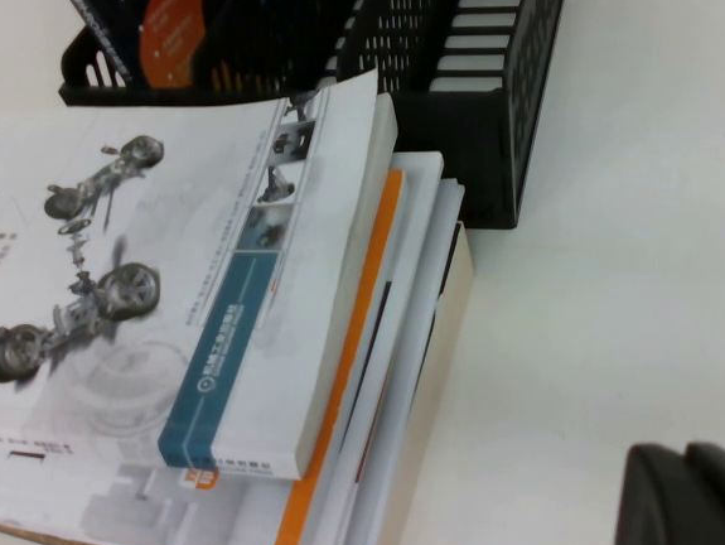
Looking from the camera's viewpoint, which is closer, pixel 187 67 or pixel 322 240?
pixel 322 240

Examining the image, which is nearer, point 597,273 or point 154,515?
point 154,515

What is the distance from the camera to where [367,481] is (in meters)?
0.290

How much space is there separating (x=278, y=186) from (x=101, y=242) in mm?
82

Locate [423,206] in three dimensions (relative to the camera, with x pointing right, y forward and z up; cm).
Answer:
(2.8, 36.0, 3.1)

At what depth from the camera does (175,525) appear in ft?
0.863

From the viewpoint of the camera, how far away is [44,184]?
1.237 ft

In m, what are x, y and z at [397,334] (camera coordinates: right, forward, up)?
(0.015, 0.323, -0.027)

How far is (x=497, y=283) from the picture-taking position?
39.6 cm

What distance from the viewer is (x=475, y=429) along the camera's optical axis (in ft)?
1.133

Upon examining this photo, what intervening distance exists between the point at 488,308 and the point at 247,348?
0.478 ft

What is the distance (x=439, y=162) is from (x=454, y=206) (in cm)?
2.4

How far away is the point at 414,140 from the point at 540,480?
17.2 cm

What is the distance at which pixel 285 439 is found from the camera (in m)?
0.260

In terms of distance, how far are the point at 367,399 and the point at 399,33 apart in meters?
0.252

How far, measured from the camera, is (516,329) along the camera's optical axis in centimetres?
37.5

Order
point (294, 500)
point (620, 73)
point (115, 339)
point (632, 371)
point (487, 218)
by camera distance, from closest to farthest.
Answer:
point (294, 500) → point (115, 339) → point (632, 371) → point (487, 218) → point (620, 73)

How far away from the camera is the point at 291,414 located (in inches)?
10.45

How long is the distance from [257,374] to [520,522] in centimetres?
12.8

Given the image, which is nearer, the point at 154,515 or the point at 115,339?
the point at 154,515

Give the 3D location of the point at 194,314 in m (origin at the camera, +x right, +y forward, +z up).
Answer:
(-0.067, 0.305, -0.017)

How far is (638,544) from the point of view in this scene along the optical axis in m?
0.107

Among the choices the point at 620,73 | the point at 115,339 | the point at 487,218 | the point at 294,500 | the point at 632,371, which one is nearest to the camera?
the point at 294,500
